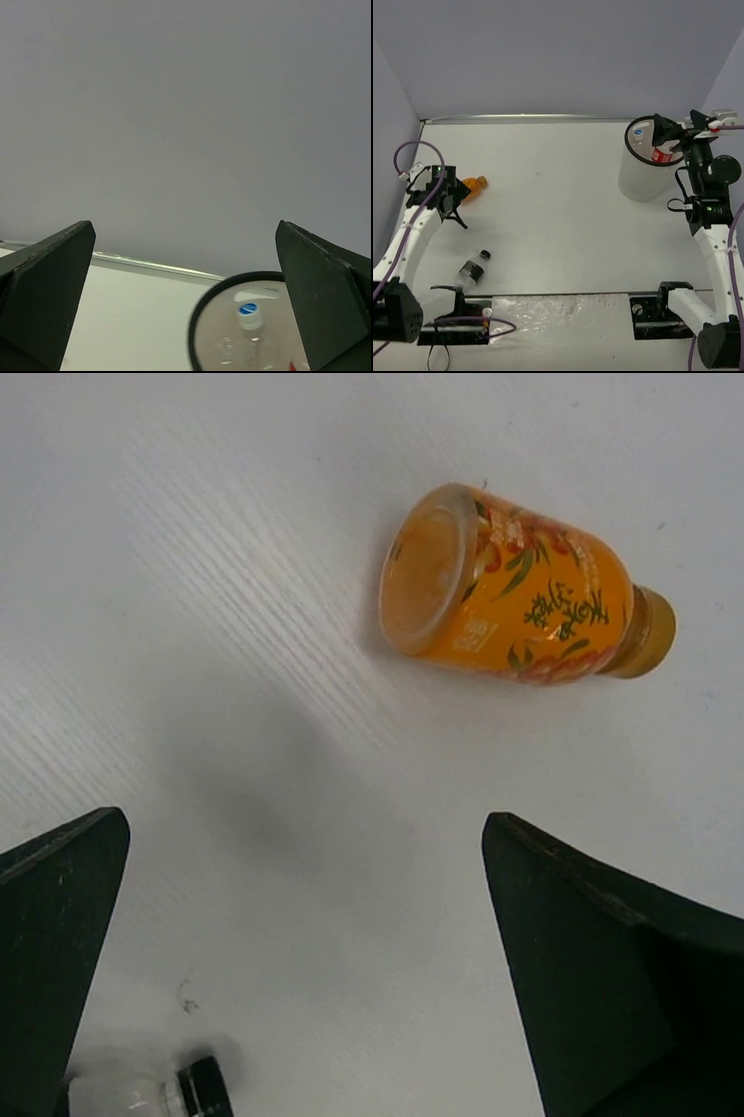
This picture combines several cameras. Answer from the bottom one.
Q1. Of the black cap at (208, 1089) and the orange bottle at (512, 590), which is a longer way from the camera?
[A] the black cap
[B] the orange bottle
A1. [A] the black cap

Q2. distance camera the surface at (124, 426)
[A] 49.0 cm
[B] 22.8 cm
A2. [B] 22.8 cm

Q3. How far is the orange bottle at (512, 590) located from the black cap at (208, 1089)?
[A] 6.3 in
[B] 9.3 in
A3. [B] 9.3 in

